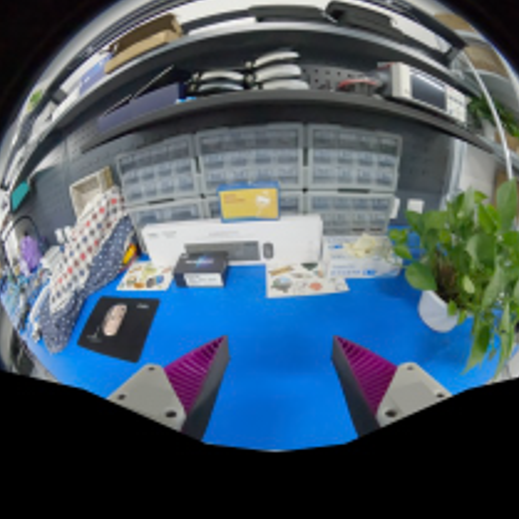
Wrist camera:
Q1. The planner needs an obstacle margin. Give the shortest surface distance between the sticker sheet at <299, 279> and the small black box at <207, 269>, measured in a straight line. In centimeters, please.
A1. 10.4 cm

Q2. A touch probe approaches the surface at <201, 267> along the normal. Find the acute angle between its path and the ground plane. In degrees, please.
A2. 85 deg

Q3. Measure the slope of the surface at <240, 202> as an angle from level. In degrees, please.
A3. 88 deg

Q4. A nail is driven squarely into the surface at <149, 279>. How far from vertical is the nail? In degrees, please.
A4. 2 deg

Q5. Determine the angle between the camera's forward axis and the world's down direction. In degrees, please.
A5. 54 deg

